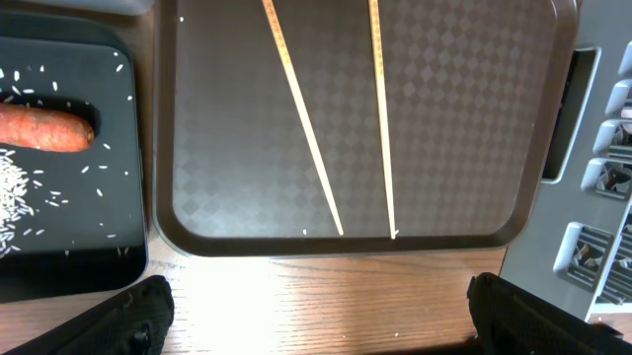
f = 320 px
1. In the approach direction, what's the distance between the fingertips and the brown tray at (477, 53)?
about 28.2 centimetres
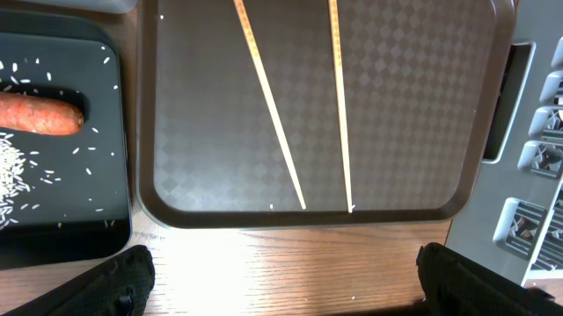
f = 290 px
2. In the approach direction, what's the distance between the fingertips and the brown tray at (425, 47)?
about 28.1 centimetres
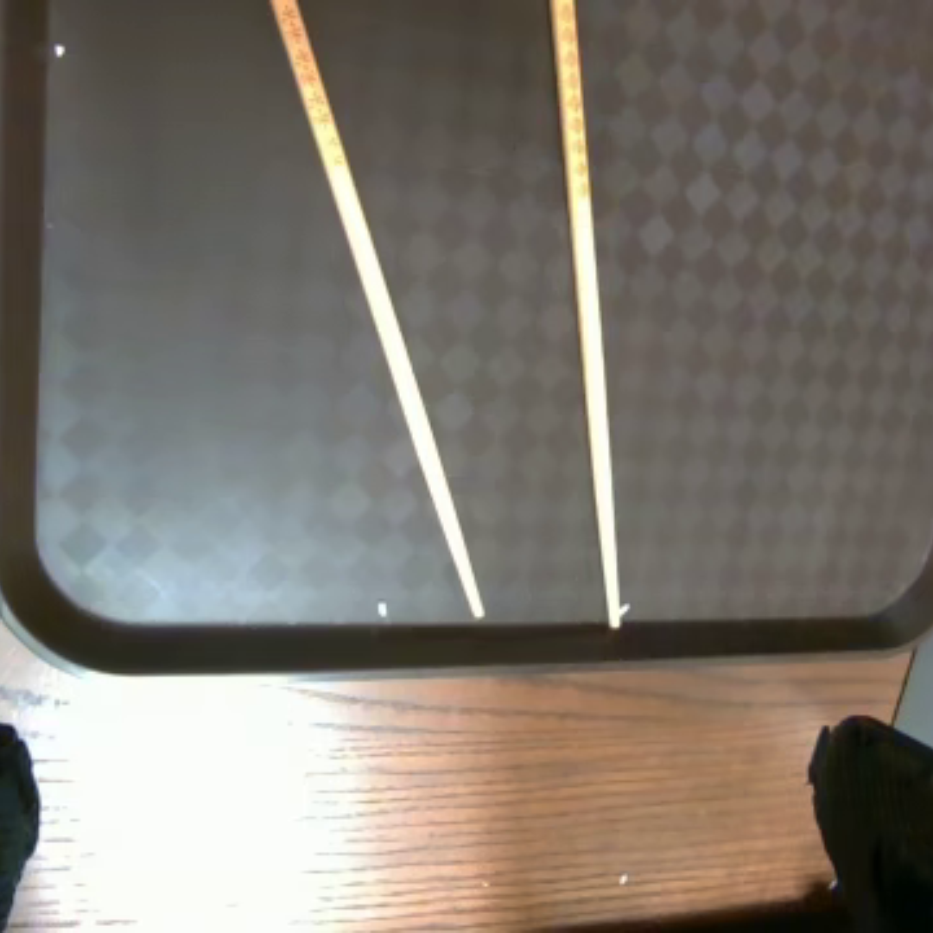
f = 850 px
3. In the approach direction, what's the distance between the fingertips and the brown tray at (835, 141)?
about 28.1 centimetres
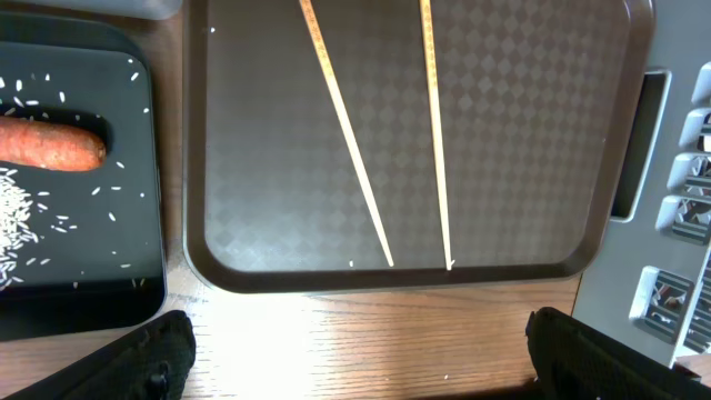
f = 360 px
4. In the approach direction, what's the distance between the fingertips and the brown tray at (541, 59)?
about 28.0 centimetres
